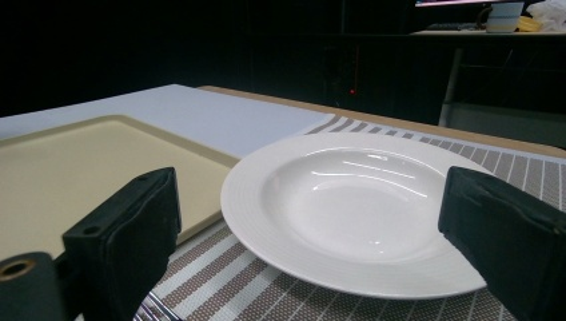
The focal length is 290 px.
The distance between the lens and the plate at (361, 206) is 0.247 metres.
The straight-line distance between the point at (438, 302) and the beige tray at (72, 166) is 0.385 metres.
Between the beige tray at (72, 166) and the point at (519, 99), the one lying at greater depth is the point at (519, 99).
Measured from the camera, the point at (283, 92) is 1.634 metres away.
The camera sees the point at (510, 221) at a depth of 0.069 metres.
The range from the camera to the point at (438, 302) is 0.168 metres.
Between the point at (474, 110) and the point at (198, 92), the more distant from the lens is the point at (474, 110).
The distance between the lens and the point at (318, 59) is 1.712 metres.
